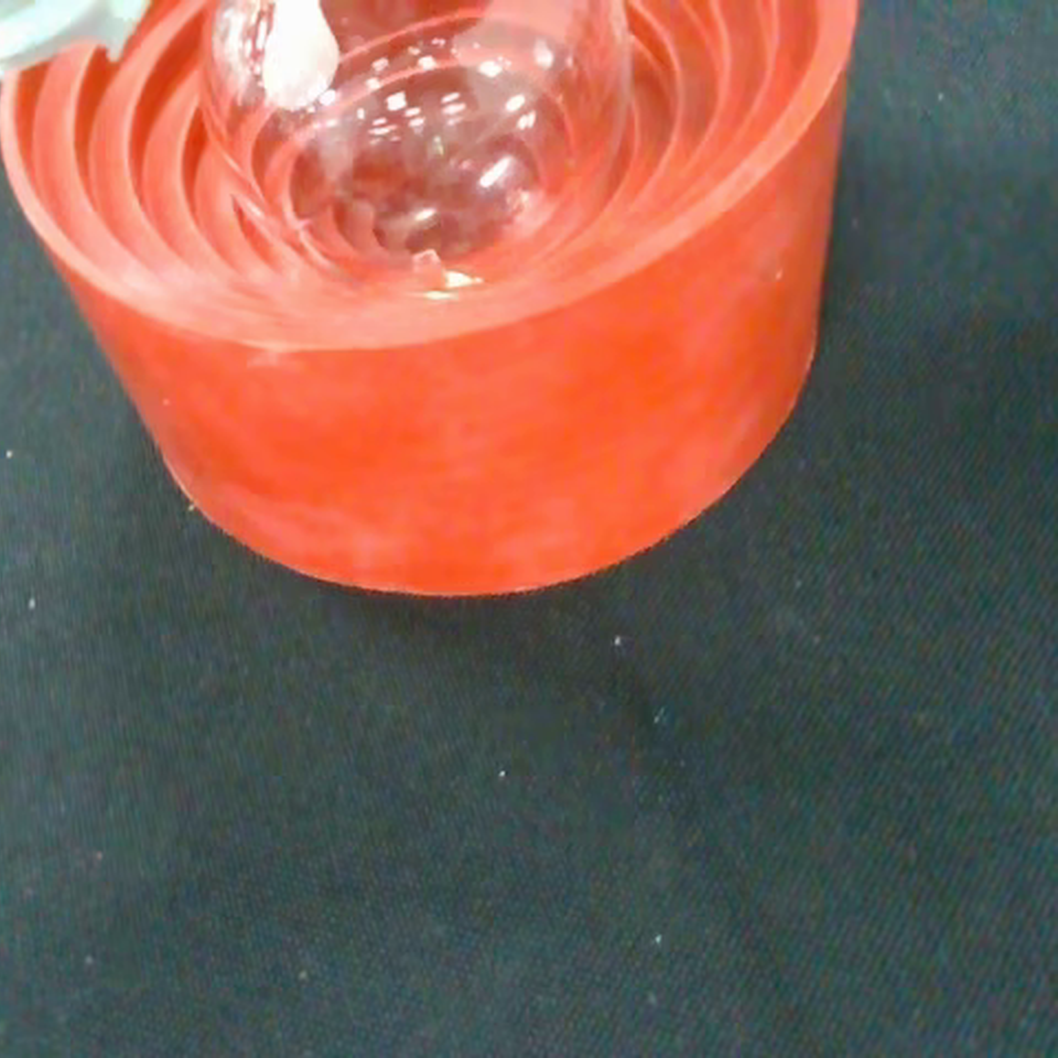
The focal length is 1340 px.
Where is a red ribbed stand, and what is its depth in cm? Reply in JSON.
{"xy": [512, 435], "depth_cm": 13.9}
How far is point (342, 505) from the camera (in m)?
0.152
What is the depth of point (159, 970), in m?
0.148
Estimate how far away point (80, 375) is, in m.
0.198
